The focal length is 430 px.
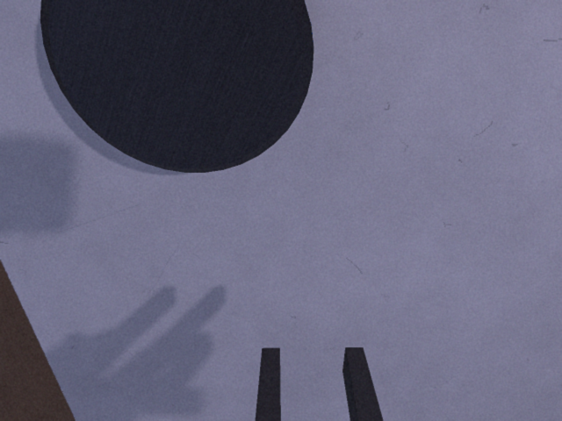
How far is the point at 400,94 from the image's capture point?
0.580ft

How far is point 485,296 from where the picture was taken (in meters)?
0.248

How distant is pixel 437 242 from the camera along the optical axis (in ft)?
0.734

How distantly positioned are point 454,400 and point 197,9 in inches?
12.20

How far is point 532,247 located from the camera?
0.742 feet

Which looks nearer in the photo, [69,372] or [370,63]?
[370,63]

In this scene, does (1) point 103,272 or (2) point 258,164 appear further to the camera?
(1) point 103,272

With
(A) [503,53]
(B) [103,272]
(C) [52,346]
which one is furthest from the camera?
(C) [52,346]

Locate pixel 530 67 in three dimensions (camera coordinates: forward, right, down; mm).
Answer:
(170, 99, -57)

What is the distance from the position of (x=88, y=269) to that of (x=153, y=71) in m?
0.140

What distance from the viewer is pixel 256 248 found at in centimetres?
22.5

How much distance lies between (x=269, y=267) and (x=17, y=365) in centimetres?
160.7

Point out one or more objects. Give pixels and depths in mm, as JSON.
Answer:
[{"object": "can", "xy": [183, 74], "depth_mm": 136}]

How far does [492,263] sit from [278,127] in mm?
154

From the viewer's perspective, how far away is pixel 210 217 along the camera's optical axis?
0.699 ft

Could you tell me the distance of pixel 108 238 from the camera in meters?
0.221

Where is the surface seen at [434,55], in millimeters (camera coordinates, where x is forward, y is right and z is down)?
(168, 60, -60)

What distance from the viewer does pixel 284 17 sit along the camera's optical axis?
0.126 metres
